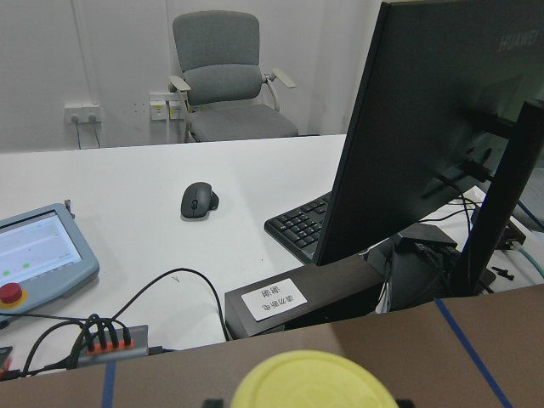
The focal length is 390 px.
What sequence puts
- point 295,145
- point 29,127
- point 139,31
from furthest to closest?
point 29,127, point 139,31, point 295,145

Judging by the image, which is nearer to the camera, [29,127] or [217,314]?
[217,314]

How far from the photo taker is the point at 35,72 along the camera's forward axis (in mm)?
1949

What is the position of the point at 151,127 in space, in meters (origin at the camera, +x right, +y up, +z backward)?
(-0.701, 0.437, -2.271)

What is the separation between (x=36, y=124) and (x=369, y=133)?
220.5 centimetres

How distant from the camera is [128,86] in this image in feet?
6.918

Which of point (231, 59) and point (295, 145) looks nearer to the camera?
point (295, 145)

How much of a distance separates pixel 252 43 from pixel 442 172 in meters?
1.699

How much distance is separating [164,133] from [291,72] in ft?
2.736

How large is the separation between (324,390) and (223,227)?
634mm

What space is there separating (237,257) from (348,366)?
552 millimetres

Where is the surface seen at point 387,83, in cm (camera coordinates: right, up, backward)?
(10.7, 11.2, -36.9)

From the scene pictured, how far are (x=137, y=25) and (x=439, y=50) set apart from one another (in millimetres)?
1922

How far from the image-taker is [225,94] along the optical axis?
206.5 centimetres

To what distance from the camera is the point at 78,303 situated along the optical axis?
0.604 meters

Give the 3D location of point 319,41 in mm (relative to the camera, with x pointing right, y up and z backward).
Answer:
(265, 927, -2254)

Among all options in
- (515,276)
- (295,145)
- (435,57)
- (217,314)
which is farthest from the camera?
(295,145)

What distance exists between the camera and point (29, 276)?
1.976ft

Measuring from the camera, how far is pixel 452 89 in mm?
443

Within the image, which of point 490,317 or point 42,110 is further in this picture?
point 42,110

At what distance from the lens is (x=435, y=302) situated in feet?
1.678

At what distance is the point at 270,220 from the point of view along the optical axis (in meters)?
0.779

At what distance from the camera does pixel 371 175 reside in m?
0.448
